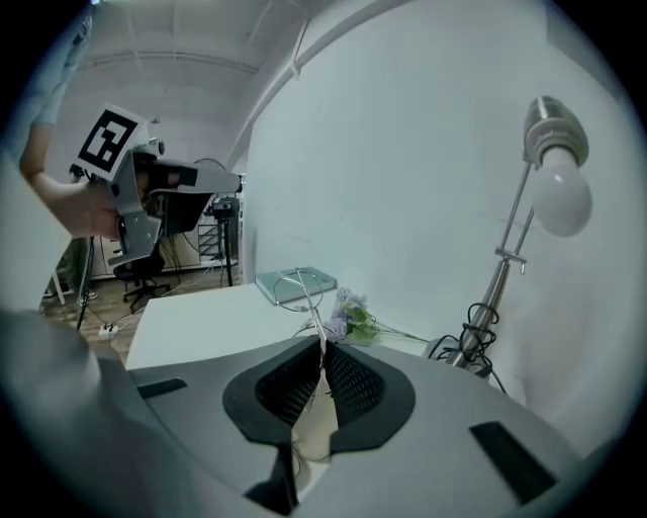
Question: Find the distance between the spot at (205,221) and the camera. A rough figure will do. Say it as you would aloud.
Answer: Two hundred ninety centimetres

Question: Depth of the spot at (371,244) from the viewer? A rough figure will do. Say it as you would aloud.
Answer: Forty-three centimetres

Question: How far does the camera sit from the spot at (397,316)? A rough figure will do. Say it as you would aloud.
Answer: Thirty-eight centimetres

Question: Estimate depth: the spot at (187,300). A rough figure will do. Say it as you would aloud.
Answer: Thirty-five centimetres

